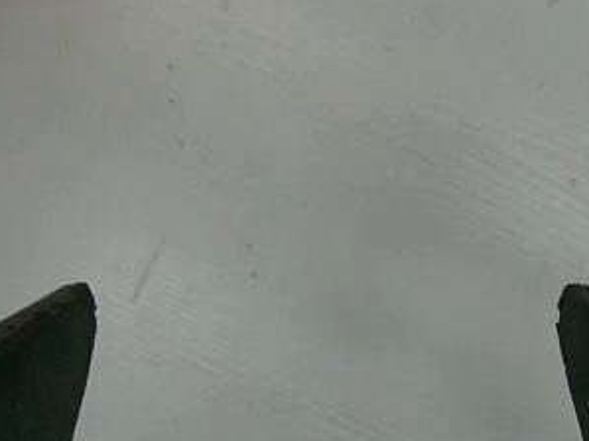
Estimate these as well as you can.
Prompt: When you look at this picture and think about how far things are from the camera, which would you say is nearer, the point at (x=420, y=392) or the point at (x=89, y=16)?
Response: the point at (x=420, y=392)

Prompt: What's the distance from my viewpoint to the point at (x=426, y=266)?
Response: approximately 0.317 m

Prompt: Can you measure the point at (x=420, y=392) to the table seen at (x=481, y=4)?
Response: approximately 0.163 m

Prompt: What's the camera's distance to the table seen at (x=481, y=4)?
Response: approximately 0.320 m

